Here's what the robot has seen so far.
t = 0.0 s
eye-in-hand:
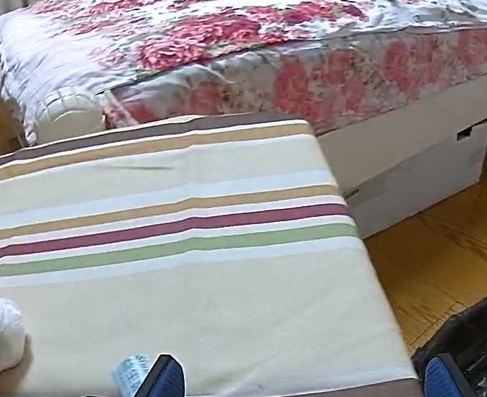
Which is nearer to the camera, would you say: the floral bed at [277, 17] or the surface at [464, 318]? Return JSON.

{"estimate": "surface at [464, 318]"}

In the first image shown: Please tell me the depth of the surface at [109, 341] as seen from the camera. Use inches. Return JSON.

{"estimate_in": 8.0}

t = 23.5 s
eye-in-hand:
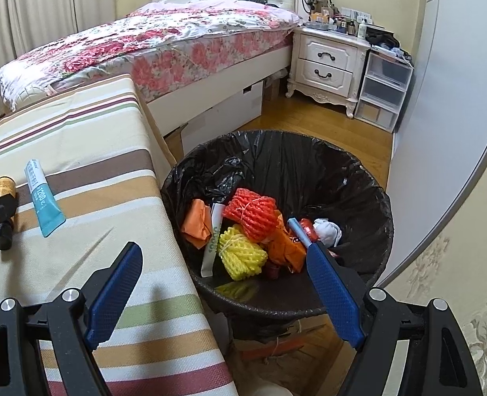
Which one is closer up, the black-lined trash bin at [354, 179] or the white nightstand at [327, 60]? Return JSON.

{"estimate": "black-lined trash bin"}

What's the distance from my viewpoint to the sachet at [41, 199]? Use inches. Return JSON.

{"estimate_in": 5.7}

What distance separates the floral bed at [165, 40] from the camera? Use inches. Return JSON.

{"estimate_in": 26.7}

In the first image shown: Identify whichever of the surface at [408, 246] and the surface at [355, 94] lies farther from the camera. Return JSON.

{"estimate": "surface at [408, 246]"}

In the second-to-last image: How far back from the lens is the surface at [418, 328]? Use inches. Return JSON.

{"estimate_in": 36.5}

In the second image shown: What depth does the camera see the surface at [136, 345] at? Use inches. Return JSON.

{"estimate_in": 3.9}

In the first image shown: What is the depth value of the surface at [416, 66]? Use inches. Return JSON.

{"estimate_in": 35.7}

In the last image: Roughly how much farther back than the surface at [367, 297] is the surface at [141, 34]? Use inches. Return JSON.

{"estimate_in": 23.3}

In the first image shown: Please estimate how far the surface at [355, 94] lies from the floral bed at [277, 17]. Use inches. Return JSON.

{"estimate_in": 8.6}

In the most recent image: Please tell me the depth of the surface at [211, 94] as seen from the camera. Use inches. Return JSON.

{"estimate_in": 40.3}

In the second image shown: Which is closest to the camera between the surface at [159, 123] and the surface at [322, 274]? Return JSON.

{"estimate": "surface at [322, 274]"}

